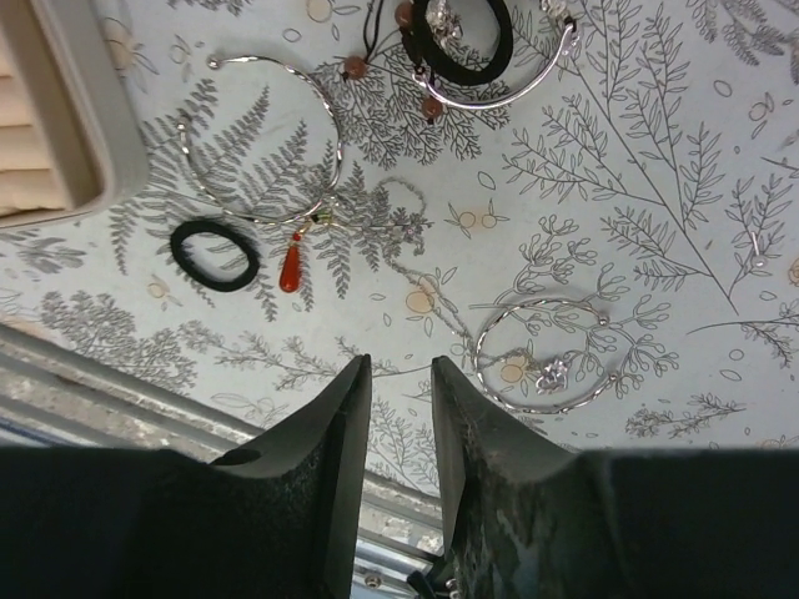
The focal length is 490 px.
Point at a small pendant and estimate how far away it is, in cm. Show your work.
Pixel: (292, 268)
Opposite edges: (287, 292), (299, 234)
Apparent size = √((299 − 287)² + (292 − 234)²) = 59 px
True size ≈ 2.7 cm
Distance = focal length × true size / apparent size = 490 × 2.7 / 59 = 22.4 cm
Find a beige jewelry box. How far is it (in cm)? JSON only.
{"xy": [73, 156], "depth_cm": 18.2}
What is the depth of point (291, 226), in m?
0.211
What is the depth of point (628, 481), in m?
0.033
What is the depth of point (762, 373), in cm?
22.7
